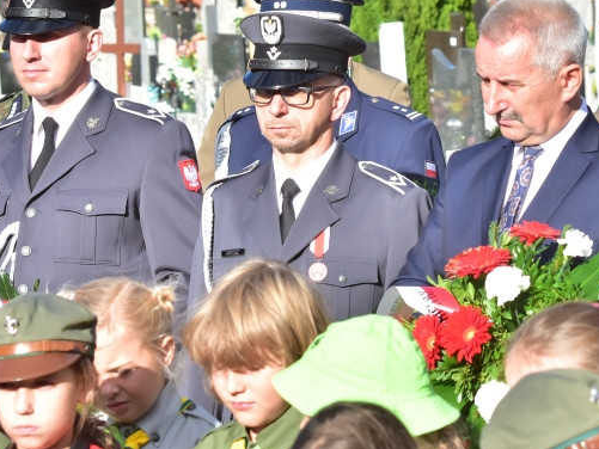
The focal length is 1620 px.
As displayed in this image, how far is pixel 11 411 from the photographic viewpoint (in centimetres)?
369

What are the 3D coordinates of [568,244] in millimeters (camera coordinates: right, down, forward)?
(653, 49, 3901)

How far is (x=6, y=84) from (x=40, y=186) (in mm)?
10179

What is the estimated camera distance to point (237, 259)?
4.76 m

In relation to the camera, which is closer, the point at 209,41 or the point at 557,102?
the point at 557,102

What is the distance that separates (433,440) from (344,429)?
50cm

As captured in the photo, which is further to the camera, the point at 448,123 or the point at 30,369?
the point at 448,123

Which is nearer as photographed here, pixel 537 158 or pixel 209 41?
pixel 537 158

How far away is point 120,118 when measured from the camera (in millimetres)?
5356

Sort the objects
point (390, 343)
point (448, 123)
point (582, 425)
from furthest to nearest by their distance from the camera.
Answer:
point (448, 123) > point (390, 343) > point (582, 425)

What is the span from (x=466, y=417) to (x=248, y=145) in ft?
6.78

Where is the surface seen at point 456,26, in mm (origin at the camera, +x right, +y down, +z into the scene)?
(1484, -1877, 15230)

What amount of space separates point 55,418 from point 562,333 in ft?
3.91

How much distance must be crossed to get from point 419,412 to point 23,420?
2.93 ft

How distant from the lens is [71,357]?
3.70m

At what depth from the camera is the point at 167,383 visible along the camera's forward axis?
4.51 metres

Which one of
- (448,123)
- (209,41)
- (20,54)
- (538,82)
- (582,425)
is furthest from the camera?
(209,41)

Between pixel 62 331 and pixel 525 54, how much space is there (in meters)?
1.41

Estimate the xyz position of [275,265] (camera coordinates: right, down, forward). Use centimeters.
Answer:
(-6, 10, 394)

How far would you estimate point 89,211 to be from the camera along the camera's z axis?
5.25 metres

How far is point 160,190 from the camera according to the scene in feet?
17.3

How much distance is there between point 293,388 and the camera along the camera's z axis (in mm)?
3516

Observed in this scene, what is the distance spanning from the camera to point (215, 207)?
4.87 m
